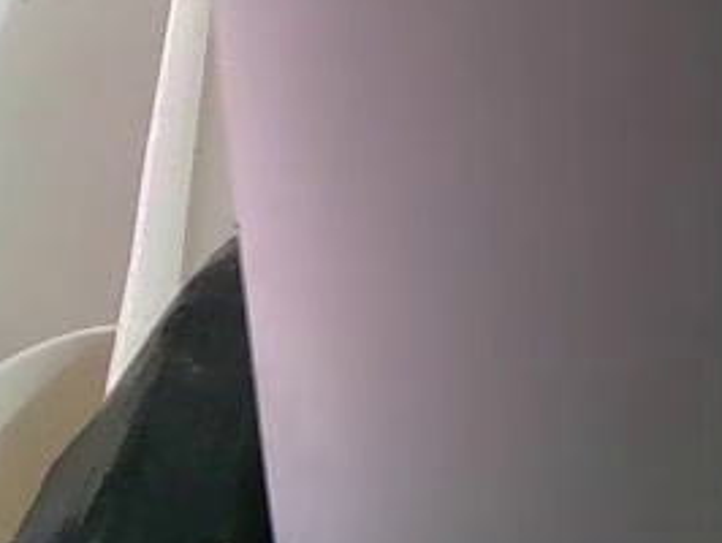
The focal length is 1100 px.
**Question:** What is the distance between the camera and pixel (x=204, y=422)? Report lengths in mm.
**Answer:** 65 millimeters.

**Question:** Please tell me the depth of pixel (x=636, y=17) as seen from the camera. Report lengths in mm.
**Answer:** 44 millimeters.

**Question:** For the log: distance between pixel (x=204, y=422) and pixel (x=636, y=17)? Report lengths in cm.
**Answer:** 3.5 centimeters.

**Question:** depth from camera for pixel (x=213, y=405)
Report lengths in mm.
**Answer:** 66 millimeters.

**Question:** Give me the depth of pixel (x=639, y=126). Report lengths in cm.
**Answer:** 4.6 centimeters.

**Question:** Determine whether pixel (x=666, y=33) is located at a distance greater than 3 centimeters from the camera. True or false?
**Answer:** True.

